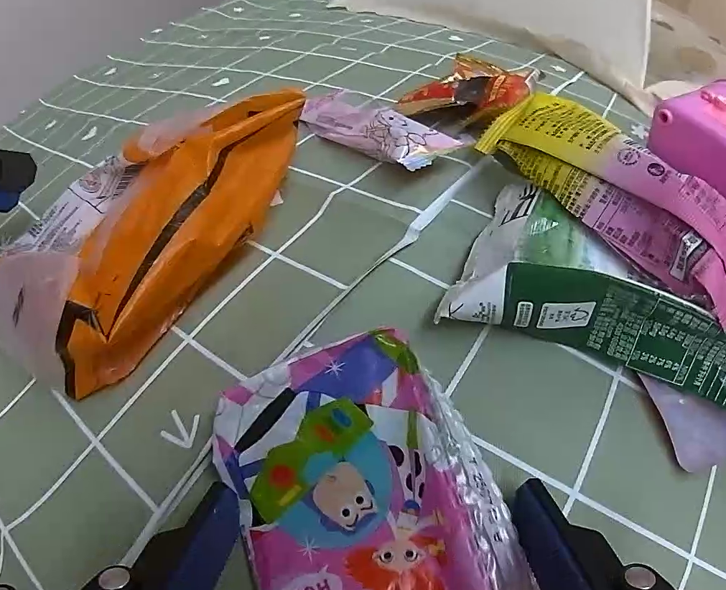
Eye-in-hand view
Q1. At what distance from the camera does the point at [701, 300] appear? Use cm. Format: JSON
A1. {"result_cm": 10.6}

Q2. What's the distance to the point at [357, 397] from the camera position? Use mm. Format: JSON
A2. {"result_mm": 107}

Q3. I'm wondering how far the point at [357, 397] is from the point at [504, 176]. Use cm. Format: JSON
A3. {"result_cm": 14.6}

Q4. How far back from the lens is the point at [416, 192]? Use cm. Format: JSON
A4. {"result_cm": 19.5}

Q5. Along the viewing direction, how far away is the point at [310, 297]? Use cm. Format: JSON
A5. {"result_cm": 15.9}

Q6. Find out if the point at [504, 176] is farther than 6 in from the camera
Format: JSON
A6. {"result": true}

